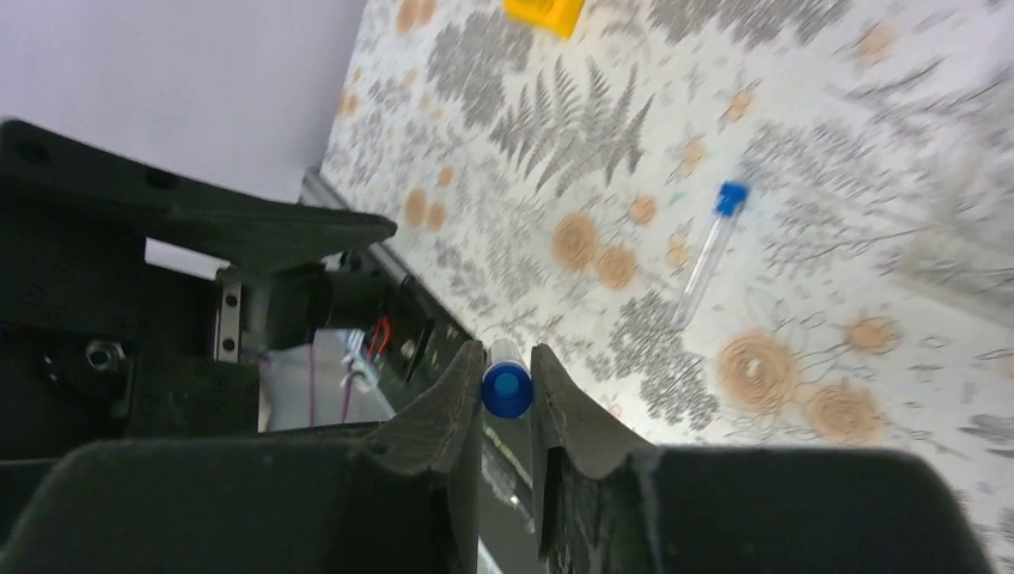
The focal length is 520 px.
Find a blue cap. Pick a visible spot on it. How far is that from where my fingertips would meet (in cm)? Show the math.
Where the fingertips would meet: pixel (509, 356), depth: about 14.9 cm
Blue cap: pixel (508, 394), depth: about 12.5 cm
Ahead = object depth - fingertip depth = 12.5 - 14.9 = -2.4 cm
Right of the fingertips: about 0.0 cm
Down from the fingertips: about 0.6 cm
Total distance = sqrt(ahead^2 + right^2 + down^2) = sqrt((-2.4)^2 + 0.0^2 + 0.6^2) = 2.5 cm
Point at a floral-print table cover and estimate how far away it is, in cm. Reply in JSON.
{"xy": [543, 150], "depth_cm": 38.6}
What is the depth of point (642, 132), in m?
0.32
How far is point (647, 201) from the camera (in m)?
0.32
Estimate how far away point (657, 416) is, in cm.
30.3
